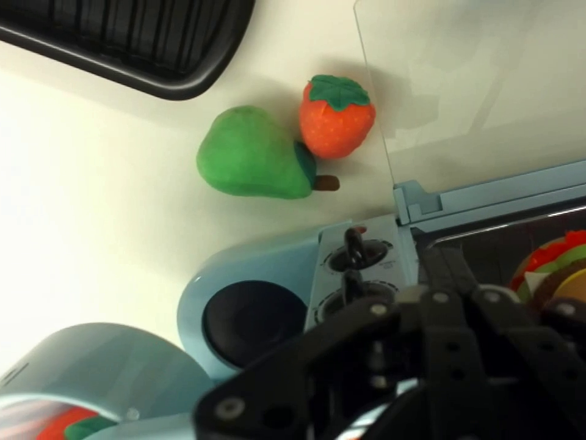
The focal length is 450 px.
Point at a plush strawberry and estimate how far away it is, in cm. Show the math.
Position in the image: (335, 110)
Edges: (337, 77), (337, 157)
Size in the image = 157 - 77 = 80 px
Physical size ≈ 5.3 cm
Depth = focal length · physical size / size in the image = 450 · 5.3 / 80 = 29.8 cm
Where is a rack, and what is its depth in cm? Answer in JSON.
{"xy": [159, 44], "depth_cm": 31.6}
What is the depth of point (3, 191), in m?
0.360
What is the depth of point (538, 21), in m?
0.307
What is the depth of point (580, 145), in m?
0.340
